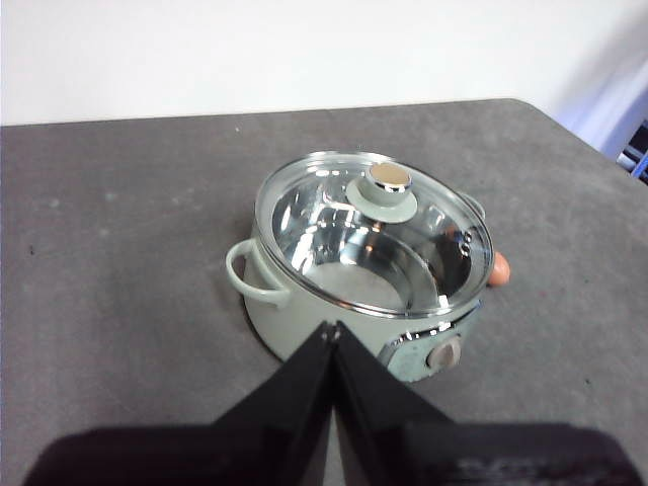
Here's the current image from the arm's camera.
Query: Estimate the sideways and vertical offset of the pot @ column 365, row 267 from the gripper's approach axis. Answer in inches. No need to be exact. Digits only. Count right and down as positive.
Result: 2, 6
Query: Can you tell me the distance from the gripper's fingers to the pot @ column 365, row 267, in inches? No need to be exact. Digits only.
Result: 17
